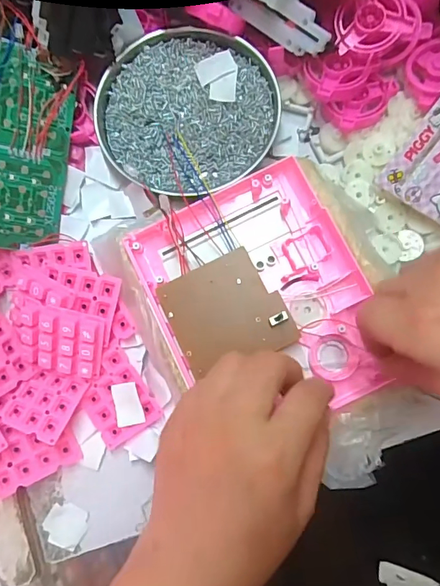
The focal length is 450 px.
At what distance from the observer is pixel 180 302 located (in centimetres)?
30.4

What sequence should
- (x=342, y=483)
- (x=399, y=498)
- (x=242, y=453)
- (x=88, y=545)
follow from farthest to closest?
1. (x=399, y=498)
2. (x=88, y=545)
3. (x=342, y=483)
4. (x=242, y=453)

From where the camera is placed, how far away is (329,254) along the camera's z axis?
306 mm

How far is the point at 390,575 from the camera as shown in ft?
1.10

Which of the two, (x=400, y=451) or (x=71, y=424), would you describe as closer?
(x=71, y=424)

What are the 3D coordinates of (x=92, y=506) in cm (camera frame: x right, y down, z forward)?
(-9.1, 15.4, 32.3)

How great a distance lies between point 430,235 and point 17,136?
31.0cm

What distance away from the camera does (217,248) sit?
311 mm

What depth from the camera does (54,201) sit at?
0.34 meters

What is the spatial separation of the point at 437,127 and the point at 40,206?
0.29m

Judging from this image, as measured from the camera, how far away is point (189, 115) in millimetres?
350

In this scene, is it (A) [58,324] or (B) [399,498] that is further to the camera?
(B) [399,498]

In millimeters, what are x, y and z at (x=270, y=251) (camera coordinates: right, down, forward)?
(35, -29, 314)

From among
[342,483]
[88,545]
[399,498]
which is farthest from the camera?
[399,498]

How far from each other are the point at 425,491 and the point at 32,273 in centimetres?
35.5

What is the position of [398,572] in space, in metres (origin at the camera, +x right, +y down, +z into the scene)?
(0.132, 0.208, 0.334)

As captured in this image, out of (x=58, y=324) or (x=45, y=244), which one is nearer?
(x=58, y=324)

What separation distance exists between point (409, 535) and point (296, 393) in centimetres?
21.8

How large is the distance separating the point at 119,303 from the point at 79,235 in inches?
2.74

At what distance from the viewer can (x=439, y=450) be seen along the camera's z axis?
0.38m

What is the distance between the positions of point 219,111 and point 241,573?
0.30 meters

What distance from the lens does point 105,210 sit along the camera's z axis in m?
0.35

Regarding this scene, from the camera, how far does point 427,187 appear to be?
0.32 m
